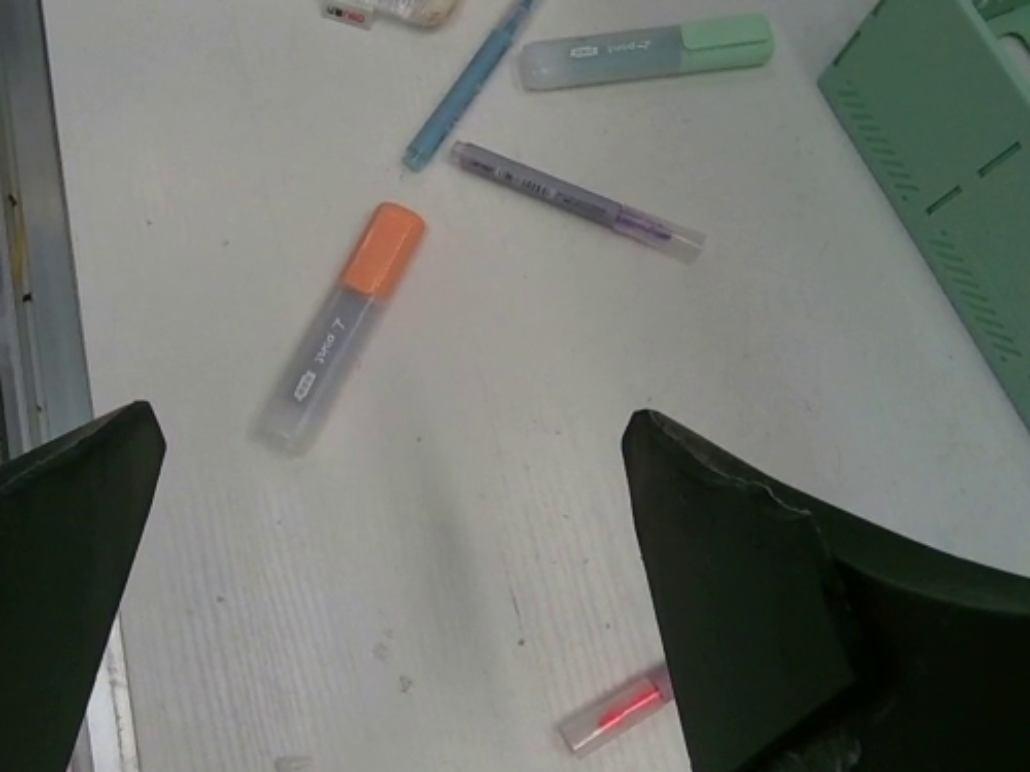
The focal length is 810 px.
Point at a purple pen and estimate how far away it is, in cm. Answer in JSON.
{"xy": [575, 198], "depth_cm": 36.0}
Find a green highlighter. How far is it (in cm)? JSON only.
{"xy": [643, 50], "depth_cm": 37.8}
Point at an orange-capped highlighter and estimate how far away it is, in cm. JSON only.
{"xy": [347, 326], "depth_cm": 34.3}
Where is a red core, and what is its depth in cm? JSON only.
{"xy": [614, 713], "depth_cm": 30.5}
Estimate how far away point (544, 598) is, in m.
0.321
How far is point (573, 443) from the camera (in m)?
0.338
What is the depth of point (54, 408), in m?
0.351
